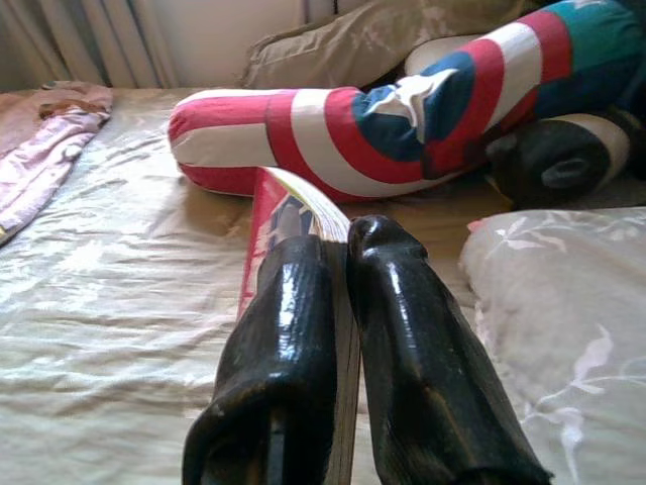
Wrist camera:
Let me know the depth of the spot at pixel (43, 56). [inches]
roughly 54.8 inches
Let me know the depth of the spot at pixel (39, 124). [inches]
roughly 42.2 inches
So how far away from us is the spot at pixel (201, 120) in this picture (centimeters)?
roughly 73.6 centimeters
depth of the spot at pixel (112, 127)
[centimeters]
roughly 114.9 centimeters
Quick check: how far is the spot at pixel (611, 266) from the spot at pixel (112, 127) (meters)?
roughly 1.210 meters
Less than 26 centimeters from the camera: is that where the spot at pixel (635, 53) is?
no
